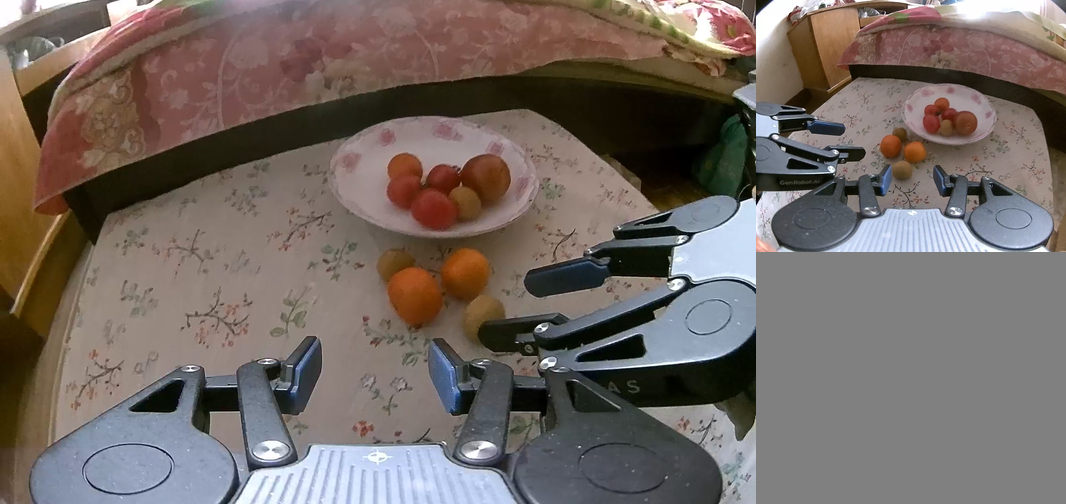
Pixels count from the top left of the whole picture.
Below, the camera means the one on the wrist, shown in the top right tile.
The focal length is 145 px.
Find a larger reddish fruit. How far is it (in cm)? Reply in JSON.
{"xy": [966, 122], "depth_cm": 22.1}
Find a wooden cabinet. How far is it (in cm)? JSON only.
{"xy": [827, 44], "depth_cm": 60.8}
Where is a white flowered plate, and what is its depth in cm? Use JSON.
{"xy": [975, 97], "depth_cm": 29.3}
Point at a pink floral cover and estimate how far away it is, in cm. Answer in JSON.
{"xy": [959, 46], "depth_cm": 29.6}
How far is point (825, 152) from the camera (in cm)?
11.4
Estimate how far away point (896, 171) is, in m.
0.199
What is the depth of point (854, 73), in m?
0.475
